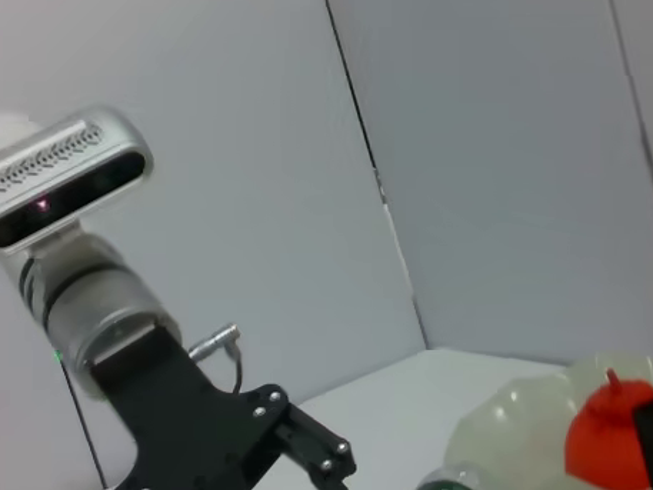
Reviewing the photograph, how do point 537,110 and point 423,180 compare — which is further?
point 423,180

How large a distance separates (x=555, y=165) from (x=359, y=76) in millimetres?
310

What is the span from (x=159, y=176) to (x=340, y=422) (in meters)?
0.322

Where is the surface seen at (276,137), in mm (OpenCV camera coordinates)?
(-57, -121, 976)

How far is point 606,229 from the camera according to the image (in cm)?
72.9

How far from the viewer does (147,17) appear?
36.22 inches

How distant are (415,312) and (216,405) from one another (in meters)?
0.660

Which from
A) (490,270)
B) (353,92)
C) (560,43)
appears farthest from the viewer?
(353,92)

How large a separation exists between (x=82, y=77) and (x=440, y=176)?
1.265 feet

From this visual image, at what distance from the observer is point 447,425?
77.7 cm

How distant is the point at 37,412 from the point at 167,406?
0.525 metres

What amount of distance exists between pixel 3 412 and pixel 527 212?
0.547 meters

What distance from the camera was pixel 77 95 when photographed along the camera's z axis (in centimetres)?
89.3

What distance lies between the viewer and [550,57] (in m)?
0.720

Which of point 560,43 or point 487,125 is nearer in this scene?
point 560,43

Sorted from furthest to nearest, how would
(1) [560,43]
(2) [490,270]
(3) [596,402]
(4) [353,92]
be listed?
(4) [353,92] → (2) [490,270] → (1) [560,43] → (3) [596,402]

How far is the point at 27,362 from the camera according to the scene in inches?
34.42

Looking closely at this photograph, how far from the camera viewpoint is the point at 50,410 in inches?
34.74

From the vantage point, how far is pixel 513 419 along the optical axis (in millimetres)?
615

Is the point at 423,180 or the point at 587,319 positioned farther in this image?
the point at 423,180

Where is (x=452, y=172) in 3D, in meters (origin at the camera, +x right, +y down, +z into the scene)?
(0.130, -0.076, 0.894)

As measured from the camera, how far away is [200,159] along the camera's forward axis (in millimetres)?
942

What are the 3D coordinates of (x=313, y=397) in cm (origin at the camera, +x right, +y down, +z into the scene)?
(-1.5, 17.4, 98.7)
